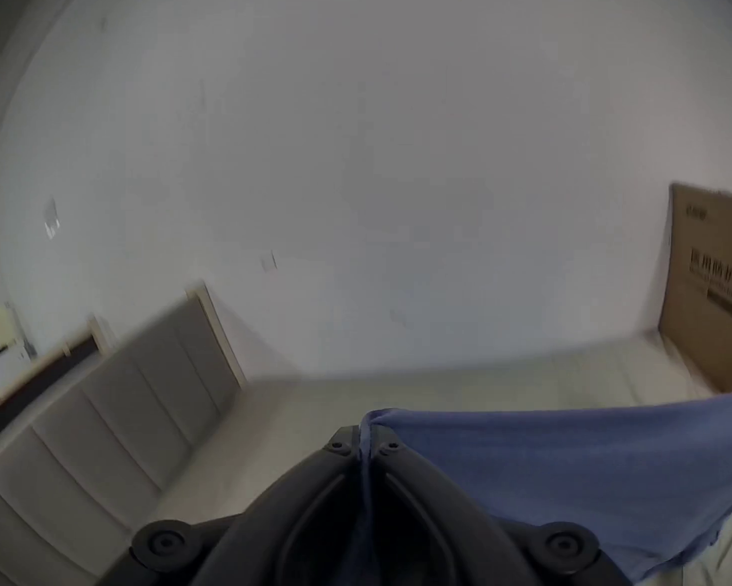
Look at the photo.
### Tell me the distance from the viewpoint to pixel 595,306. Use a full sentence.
Relative to the camera, pixel 595,306 sits at a depth of 0.679 meters.

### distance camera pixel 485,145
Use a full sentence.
Pixel 485,145 lies at roughly 0.599 meters from the camera.

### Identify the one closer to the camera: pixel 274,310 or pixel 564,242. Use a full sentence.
Looking at pixel 274,310 and pixel 564,242, what sits nearer the lens is pixel 564,242.

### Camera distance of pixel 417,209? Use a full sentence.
The distance from the camera to pixel 417,209 is 0.685 meters.

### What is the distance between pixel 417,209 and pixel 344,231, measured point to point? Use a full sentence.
Taking depth into account, pixel 417,209 and pixel 344,231 are 0.194 meters apart.

